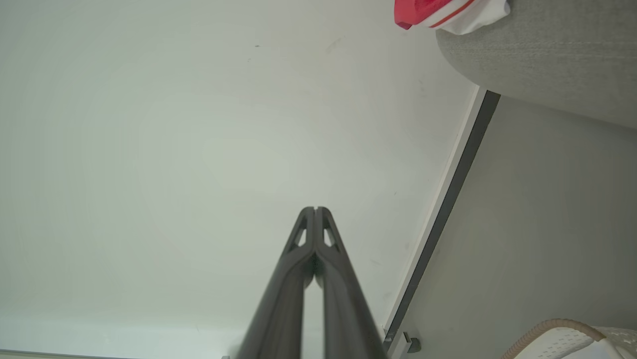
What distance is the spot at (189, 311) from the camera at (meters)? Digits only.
0.893
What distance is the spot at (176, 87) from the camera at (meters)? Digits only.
0.555
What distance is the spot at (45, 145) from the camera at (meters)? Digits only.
0.576
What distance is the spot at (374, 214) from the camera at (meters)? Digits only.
0.747
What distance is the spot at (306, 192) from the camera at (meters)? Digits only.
0.698
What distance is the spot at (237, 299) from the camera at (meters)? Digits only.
0.882
